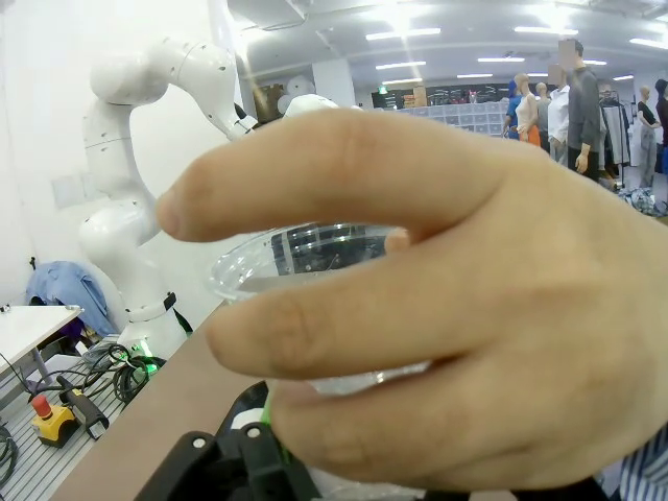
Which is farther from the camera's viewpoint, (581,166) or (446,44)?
(446,44)

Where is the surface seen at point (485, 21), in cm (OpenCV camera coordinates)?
(203.9, -310.8, 391.8)

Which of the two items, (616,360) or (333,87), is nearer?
(616,360)

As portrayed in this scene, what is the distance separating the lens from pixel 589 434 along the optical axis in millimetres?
68

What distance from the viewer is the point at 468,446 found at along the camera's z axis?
67 mm

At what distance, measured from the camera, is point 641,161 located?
3607mm

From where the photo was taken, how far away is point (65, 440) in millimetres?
582

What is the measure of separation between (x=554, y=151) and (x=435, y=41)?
283.2 cm

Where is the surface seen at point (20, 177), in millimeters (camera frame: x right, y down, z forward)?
(-2226, -613, 2066)

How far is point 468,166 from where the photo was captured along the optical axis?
2.75 inches

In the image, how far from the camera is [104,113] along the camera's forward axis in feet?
2.093

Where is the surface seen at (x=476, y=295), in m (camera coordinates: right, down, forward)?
(0.028, 0.006, 0.069)

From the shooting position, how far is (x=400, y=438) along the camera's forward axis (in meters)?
0.072

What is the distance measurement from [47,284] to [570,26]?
630.8 cm

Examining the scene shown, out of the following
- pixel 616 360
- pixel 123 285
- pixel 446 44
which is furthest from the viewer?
pixel 446 44

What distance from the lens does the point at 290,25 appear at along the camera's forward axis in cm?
368.2

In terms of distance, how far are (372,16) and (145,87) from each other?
14.368ft

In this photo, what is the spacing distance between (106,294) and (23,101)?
150.7 cm

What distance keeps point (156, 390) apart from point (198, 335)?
178 mm

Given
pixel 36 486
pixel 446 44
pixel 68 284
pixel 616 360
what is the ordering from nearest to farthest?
1. pixel 616 360
2. pixel 36 486
3. pixel 68 284
4. pixel 446 44

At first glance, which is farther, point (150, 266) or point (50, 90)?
point (50, 90)

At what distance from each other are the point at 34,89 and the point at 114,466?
8.512 feet

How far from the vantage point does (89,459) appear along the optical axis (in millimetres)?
389
